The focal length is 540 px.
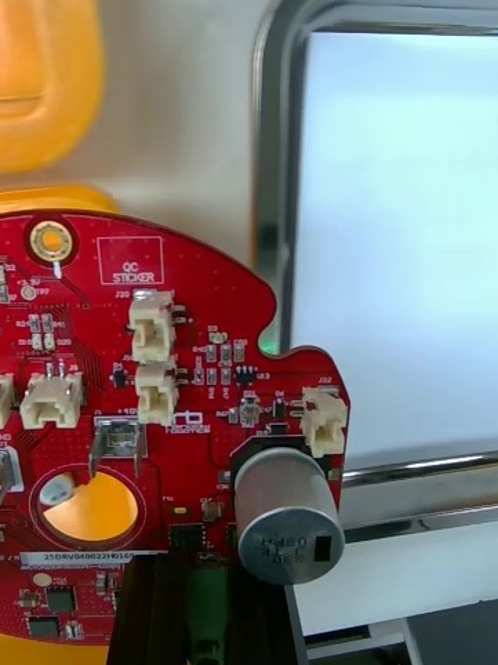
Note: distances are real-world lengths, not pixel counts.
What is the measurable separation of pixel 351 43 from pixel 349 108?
0.080ft

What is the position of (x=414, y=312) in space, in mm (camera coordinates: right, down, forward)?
(81, -10, 271)

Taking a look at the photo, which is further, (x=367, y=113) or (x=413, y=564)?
(x=413, y=564)

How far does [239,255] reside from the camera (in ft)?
0.79

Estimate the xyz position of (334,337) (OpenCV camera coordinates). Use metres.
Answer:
(0.041, 0.002, 0.266)

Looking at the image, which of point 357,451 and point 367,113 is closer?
point 367,113

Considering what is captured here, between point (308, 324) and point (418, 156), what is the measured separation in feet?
0.29

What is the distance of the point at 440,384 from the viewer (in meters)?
0.29

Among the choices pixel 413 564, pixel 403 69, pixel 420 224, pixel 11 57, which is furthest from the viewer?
pixel 413 564

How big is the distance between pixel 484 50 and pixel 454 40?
0.049 feet

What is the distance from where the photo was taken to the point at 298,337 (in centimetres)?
26.2

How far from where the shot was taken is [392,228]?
25.1cm

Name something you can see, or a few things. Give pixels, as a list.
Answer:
- round red circuit board [100, 399]

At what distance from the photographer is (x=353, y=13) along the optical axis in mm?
203

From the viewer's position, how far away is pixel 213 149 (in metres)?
0.22

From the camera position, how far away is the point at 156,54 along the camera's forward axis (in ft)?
0.67

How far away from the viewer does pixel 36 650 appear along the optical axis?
1.001 ft

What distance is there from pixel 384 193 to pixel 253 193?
0.234 ft
